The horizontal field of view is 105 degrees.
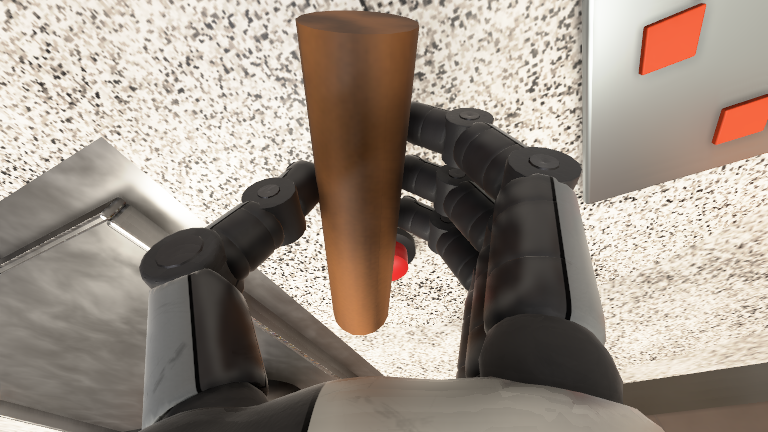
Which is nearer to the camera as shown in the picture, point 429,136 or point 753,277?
point 429,136

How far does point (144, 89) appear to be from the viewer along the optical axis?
0.611 feet

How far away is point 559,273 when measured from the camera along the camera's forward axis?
0.161 feet

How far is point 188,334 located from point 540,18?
20.9 centimetres

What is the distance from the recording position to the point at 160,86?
0.607 ft

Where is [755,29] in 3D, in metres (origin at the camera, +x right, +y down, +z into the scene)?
(0.199, -0.100, 0.159)

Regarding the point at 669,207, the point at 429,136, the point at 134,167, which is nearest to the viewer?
the point at 429,136

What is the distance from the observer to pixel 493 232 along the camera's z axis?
6.8 cm

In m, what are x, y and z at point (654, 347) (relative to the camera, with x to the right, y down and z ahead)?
(0.378, 0.184, 0.414)

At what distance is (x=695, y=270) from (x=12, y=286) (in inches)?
28.39

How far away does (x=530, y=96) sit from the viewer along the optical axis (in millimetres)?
189

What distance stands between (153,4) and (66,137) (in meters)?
0.125

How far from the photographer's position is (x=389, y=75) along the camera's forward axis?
83mm

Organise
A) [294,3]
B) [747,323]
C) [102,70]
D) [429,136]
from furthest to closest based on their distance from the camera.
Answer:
[747,323], [102,70], [294,3], [429,136]

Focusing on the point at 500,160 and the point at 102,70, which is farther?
the point at 102,70

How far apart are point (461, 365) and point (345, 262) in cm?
6.6

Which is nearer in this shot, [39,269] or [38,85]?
[38,85]

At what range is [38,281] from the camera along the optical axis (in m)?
0.315

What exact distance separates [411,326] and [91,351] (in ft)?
1.495

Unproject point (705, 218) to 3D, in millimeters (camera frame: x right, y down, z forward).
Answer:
(279, 2, 257)

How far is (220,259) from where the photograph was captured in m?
0.087

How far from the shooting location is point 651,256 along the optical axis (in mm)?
290

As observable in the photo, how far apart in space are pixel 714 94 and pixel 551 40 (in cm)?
11.0
